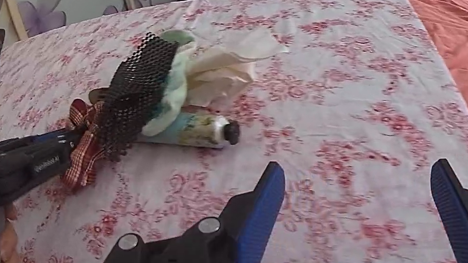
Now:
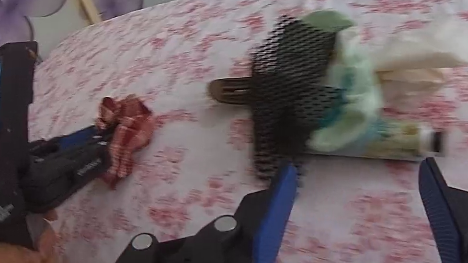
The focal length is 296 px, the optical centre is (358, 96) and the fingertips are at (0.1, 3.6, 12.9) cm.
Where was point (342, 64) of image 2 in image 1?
[168, 71]
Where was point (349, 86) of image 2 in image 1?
[166, 85]
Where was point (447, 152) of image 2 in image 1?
[245, 142]
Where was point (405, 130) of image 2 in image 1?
[204, 122]
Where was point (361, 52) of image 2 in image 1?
[183, 59]
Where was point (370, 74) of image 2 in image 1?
[182, 75]
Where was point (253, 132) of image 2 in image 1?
[108, 125]
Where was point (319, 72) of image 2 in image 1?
[161, 79]
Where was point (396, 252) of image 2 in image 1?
[190, 217]
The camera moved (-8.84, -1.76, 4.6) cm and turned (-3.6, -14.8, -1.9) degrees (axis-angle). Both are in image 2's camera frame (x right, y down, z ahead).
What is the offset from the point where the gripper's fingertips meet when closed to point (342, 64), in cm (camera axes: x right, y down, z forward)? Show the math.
Match in image 1: (168, 71)
Lens distortion: too large to triangulate
Depth ≈ 19.3 cm
Right of the camera = (x - centre x) · depth / focal length = (342 - 358) · 19.3 / 296 = -1.0 cm
Down from the camera = (y - centre y) · depth / focal length = (64 - 96) · 19.3 / 296 = -2.1 cm
Offset = (right, down, depth) - fingertips = (-1.0, -2.1, 19.3) - (0.1, 3.6, 12.9) = (-1.1, -5.7, 6.4) cm
Would the fingertips close on that exact spot? no
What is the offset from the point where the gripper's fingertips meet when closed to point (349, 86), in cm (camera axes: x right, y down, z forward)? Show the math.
Match in image 1: (166, 85)
Lens distortion: too large to triangulate
Depth ≈ 17.9 cm
Right of the camera = (x - centre x) · depth / focal length = (349 - 358) · 17.9 / 296 = -0.5 cm
Down from the camera = (y - centre y) · depth / focal length = (86 - 96) · 17.9 / 296 = -0.6 cm
Offset = (right, down, depth) - fingertips = (-0.5, -0.6, 17.9) - (0.1, 3.6, 12.9) = (-0.6, -4.2, 5.0) cm
Would the fingertips close on that exact spot? no
